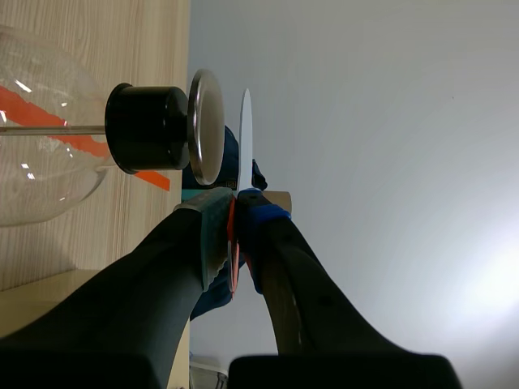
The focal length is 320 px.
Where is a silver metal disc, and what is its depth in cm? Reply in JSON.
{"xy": [208, 125], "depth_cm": 13.6}
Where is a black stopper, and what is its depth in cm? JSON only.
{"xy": [146, 128], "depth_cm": 12.4}
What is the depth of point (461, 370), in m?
2.00
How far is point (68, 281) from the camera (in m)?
0.24
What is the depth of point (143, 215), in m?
0.42
